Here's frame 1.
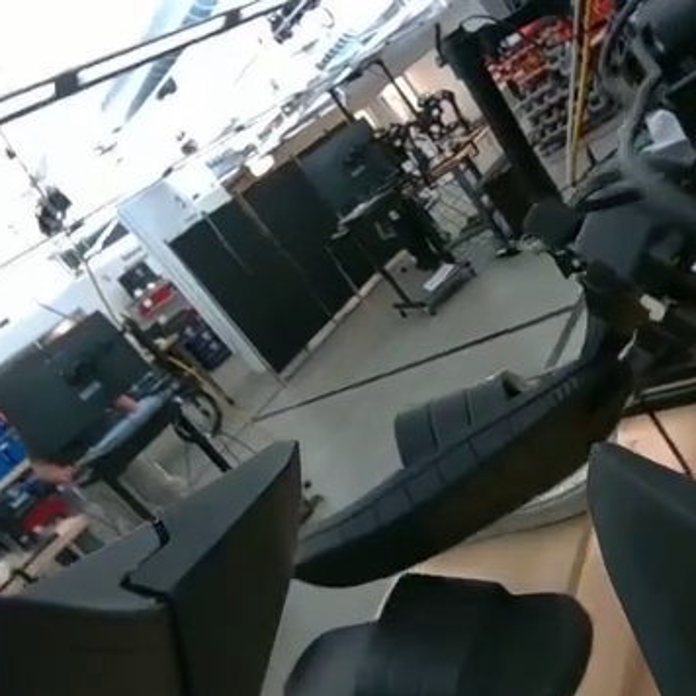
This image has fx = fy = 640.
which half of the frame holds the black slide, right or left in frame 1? right
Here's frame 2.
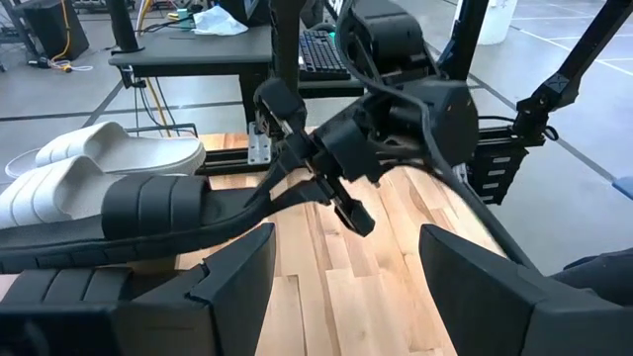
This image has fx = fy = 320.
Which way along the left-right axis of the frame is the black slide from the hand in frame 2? left
